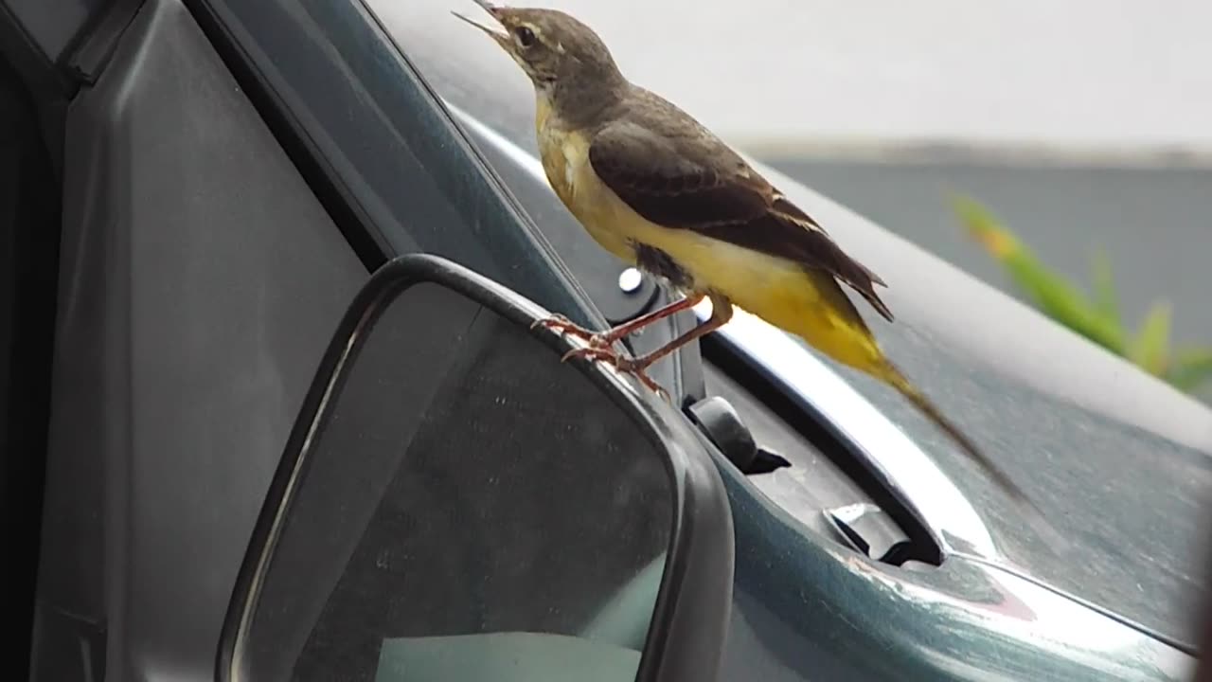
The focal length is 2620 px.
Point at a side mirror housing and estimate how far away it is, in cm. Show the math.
Position in the image: (479, 510)
Edge pixels: (272, 484), (730, 539)
Span in the image = √((730 − 272)² + (539 − 484)²) = 461 px
Real span ≈ 11.5 cm
Distance from the camera = focal length × real span / span in the image = 2620 × 11.5 / 461 = 65.4 cm
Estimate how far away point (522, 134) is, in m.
0.781
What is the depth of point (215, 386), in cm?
68.9
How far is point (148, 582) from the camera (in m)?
0.690
